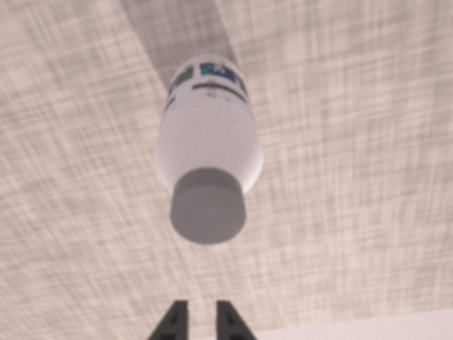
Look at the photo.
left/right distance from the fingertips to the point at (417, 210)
About 7.7 in right, I think.

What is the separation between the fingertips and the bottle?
The bottle is 2.5 in away.

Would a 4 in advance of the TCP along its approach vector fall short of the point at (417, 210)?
Yes.

